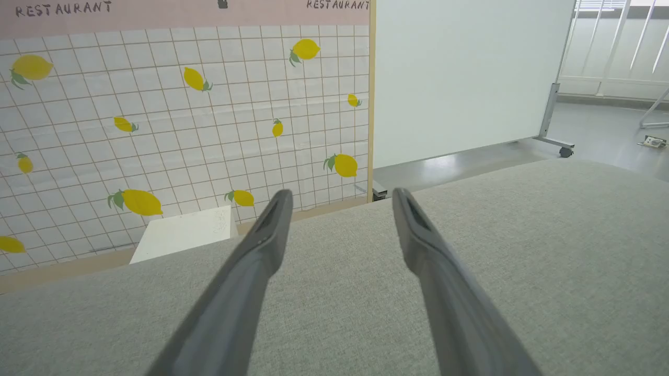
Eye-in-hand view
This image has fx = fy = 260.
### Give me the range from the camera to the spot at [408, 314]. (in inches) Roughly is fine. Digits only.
7

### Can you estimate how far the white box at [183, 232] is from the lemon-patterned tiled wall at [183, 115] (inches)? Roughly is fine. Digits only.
12

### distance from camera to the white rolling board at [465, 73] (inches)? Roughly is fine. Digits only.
42

